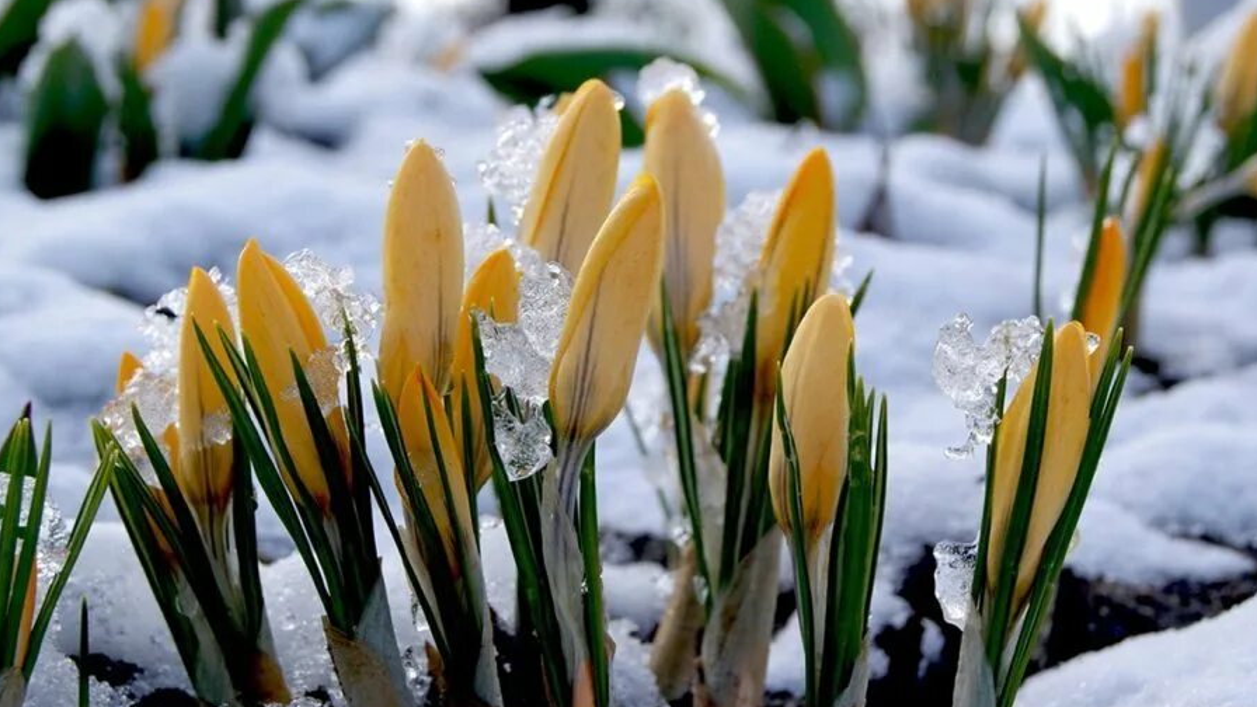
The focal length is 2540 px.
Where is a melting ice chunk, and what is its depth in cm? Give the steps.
Location: (982, 369)
Edge pixels: (949, 452), (1005, 320)
Size in pixels = √((1005 − 949)² + (452 − 320)²) = 143 px
Real size ≈ 1.5 cm
Depth = focal length × real size ÷ size in pixels = 2540 × 1.5 ÷ 143 = 26.6 cm
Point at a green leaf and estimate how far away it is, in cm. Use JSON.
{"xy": [782, 16], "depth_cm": 66.3}
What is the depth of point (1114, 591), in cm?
37.0
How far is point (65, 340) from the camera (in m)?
0.421
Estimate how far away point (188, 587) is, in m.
0.271
